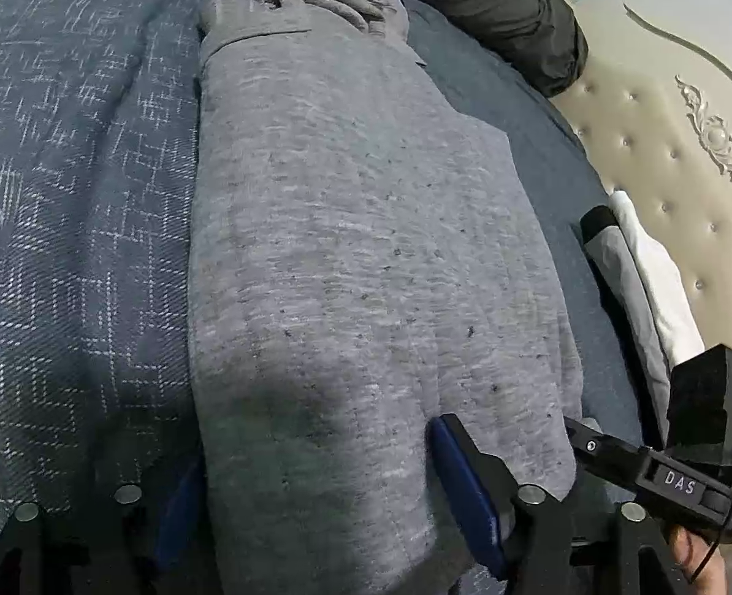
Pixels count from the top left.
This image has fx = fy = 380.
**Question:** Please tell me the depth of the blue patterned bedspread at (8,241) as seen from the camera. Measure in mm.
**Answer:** 75 millimeters

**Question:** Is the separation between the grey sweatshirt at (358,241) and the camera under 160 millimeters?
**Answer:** yep

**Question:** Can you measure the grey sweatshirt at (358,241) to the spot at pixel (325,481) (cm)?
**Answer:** 6.9 centimeters

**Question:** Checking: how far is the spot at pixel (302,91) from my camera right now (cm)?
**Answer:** 13.5 centimeters

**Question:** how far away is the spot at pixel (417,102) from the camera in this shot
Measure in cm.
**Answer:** 20.1 centimeters

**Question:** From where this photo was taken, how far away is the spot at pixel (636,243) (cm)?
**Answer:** 42.0 centimeters

